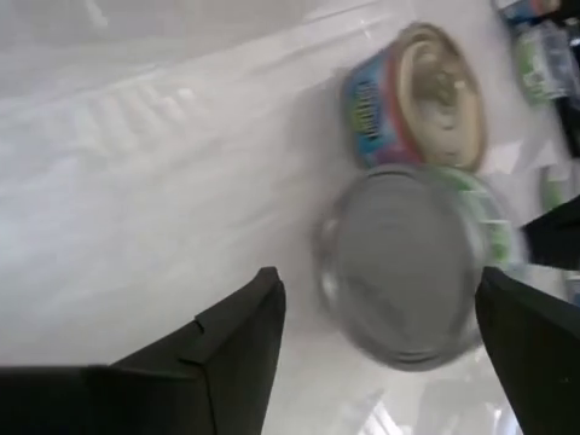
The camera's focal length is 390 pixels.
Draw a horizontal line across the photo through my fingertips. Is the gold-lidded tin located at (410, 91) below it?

no

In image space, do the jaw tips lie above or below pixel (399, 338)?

above

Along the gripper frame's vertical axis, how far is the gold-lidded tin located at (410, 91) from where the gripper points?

5.0 cm up

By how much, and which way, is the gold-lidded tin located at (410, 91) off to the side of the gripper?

2.3 cm right

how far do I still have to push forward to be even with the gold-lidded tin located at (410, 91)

10.8 cm

